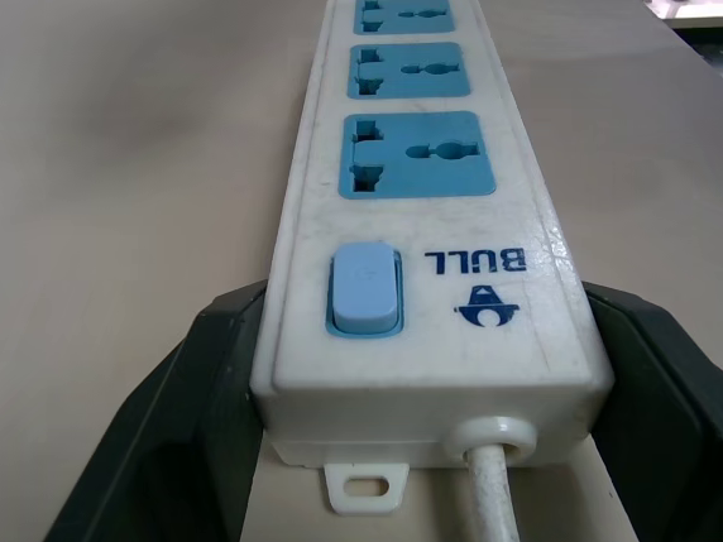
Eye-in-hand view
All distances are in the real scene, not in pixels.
- straight-line distance the spot at <388, 372> to the spot at <661, 190>: 0.121 meters
- the spot at <455, 132>–the spot at <324, 120> distance: 0.033 meters
- the spot at <158, 415> range from camera: 0.064 meters
- spatial distance the spot at <443, 459> to the spot at <350, 13>: 0.147 meters
- depth reading for the spot at <324, 120>: 0.125 meters
- sensor-to-spot at <661, 190> distance: 0.148 meters
- the spot at <455, 132> depth: 0.118 meters
